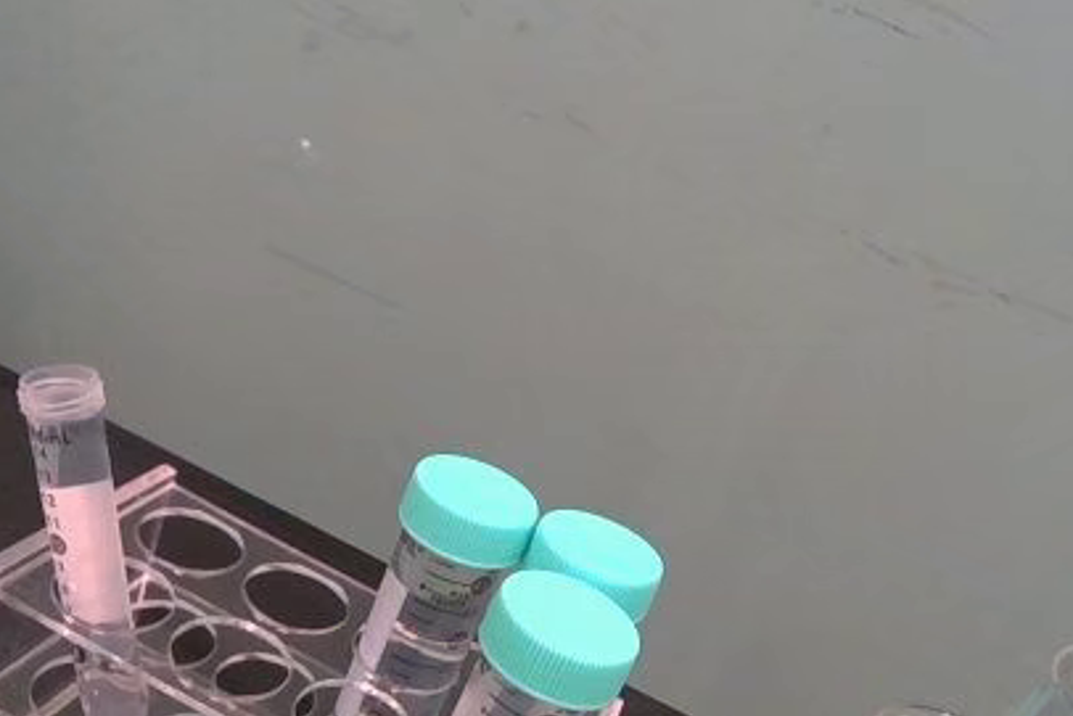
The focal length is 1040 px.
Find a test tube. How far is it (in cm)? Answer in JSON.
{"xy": [59, 397], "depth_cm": 23.3}
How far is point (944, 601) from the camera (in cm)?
73.5
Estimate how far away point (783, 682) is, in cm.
80.4
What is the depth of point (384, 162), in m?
0.750
